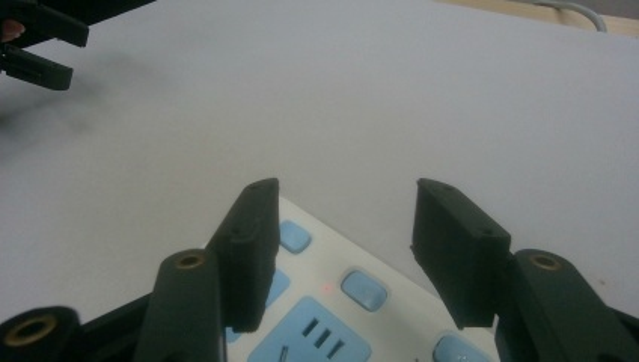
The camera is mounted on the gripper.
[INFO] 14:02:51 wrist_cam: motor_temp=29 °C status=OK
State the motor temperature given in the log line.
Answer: The motor temperature in the log line is 29 °C.
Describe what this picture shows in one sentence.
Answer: The open dark jaws of a gripper are above a white device with light blue buttons and slotted panels, which looks like a power strip, on a pale grey surface, with part of another black gripper at the upper left.
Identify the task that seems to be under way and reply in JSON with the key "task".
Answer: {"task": "positioning the open gripper over a white and blue device with buttons, possibly to press or grasp it"}
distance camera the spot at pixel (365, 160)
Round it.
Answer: about 23 centimeters
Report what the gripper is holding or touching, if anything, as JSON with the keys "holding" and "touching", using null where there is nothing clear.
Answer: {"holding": null, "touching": null}
